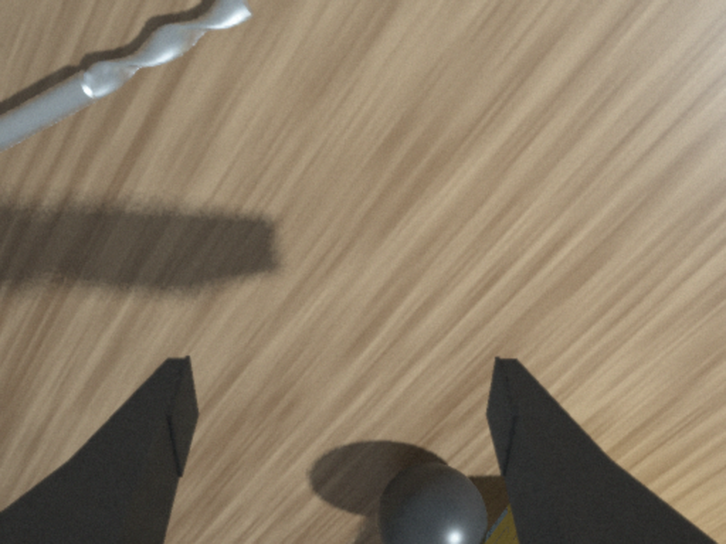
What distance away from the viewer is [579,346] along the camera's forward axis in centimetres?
21.8

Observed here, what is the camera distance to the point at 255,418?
0.814 feet

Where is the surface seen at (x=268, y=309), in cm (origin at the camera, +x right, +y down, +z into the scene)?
(-3.2, 1.3, 22.4)

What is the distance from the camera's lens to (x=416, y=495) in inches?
8.76

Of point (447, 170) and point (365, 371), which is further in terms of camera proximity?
point (365, 371)

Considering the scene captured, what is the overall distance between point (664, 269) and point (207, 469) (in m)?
0.186

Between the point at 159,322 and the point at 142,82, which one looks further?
the point at 159,322

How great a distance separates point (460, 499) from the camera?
0.222 meters

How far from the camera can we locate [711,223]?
194mm

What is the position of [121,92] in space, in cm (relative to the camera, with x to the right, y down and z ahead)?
(-7.2, -5.3, 19.4)

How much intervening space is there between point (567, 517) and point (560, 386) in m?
0.127

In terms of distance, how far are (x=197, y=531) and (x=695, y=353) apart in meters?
0.211

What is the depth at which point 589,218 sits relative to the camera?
197mm

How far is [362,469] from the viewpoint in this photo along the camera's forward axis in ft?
0.836

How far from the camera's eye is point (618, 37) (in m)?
0.173

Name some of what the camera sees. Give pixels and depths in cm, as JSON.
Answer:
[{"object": "ball", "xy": [431, 507], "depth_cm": 21.9}]

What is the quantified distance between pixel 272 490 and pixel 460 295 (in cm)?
11.8

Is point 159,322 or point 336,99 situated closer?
point 336,99
